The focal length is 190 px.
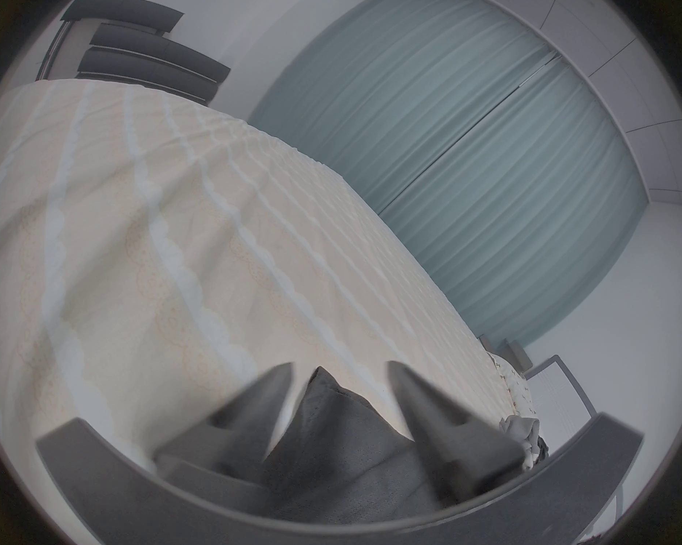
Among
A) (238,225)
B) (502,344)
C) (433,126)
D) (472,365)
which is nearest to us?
(238,225)

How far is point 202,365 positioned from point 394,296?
0.33 meters

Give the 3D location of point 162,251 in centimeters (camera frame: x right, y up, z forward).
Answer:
(-11.6, 1.4, 9.4)

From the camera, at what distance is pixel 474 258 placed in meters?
1.22

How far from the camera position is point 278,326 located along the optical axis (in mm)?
133

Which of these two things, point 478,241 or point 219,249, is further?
point 478,241

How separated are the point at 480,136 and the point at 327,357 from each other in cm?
164.5

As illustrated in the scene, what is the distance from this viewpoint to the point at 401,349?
0.24 m

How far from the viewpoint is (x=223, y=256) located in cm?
13.3

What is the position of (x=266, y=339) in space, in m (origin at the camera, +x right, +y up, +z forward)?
(-0.050, -0.045, 0.119)

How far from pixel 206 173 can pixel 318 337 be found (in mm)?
216

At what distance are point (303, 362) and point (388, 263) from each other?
0.41 meters

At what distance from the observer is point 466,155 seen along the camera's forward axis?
104.4 cm

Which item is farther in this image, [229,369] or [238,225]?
[238,225]

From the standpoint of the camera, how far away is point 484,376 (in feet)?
1.87

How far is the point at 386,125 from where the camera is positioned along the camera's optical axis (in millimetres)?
1156

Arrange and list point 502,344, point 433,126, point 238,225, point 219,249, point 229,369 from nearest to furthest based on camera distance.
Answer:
point 229,369 < point 219,249 < point 238,225 < point 433,126 < point 502,344

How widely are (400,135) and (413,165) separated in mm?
245

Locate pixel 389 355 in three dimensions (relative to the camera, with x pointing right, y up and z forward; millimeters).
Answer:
(58, -100, 213)

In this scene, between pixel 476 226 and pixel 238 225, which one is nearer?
pixel 238 225

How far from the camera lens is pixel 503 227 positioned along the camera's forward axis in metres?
1.09

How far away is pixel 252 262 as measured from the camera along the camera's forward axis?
0.15 meters

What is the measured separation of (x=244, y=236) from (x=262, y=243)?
0.78 inches
